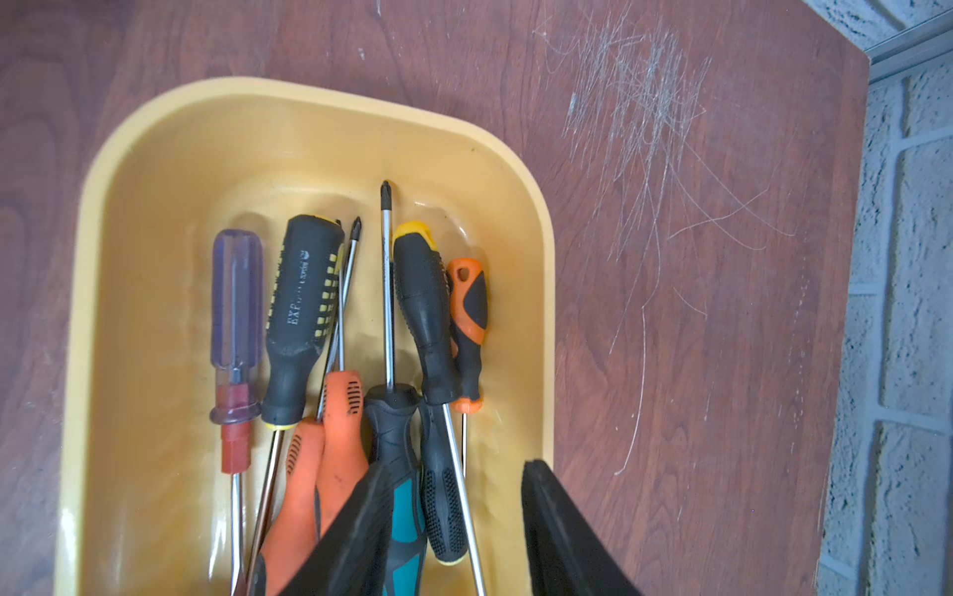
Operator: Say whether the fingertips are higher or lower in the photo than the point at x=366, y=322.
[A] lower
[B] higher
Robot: A
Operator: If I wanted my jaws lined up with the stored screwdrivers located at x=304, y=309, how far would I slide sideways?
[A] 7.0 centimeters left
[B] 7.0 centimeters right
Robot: A
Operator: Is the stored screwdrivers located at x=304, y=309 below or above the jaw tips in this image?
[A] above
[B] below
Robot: A
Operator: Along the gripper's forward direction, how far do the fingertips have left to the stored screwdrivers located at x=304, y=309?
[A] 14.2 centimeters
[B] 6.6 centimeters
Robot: B
